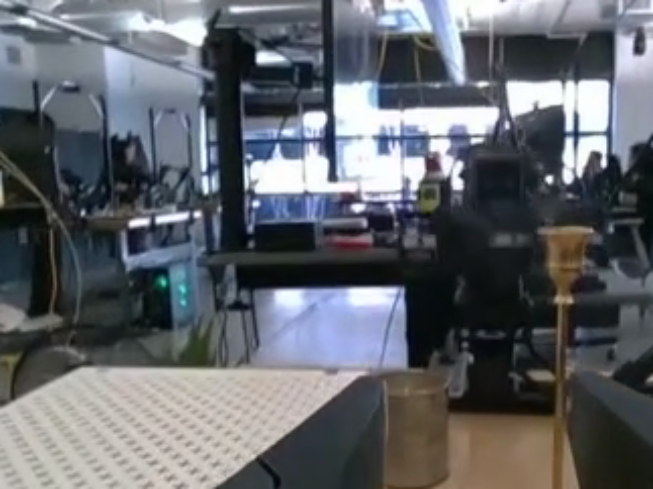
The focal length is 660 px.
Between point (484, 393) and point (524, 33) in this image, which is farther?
point (524, 33)

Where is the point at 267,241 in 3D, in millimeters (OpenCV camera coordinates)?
(-102, -4, 1215)

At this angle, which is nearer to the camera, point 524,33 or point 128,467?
point 128,467

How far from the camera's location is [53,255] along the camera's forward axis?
4.23 metres

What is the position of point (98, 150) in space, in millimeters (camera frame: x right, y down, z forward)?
(-1674, -690, 5153)

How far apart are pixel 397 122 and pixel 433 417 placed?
3730 mm

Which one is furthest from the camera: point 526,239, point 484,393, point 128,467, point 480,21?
point 480,21

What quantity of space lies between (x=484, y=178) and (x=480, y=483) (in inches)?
11.19

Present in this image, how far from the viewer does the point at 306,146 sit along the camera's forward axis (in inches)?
163.28

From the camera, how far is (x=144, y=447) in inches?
13.82

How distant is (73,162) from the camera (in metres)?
5.00

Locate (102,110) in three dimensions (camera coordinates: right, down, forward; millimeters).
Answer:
(-1702, -1027, 5350)

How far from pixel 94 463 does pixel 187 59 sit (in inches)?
213.48

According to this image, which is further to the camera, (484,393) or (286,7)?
(286,7)

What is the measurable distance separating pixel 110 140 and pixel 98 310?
147.7cm

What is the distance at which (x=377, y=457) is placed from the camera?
9.3 cm

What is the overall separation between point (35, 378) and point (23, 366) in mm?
115

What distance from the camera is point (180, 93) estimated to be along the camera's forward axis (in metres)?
5.58

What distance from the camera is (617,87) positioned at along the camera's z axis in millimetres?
4610

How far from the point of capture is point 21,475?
32.4 cm

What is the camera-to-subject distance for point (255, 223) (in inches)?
48.49

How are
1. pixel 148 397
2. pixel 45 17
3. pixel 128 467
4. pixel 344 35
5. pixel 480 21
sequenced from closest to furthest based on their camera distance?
pixel 128 467 < pixel 148 397 < pixel 344 35 < pixel 480 21 < pixel 45 17

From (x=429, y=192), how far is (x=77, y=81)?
16.122 ft
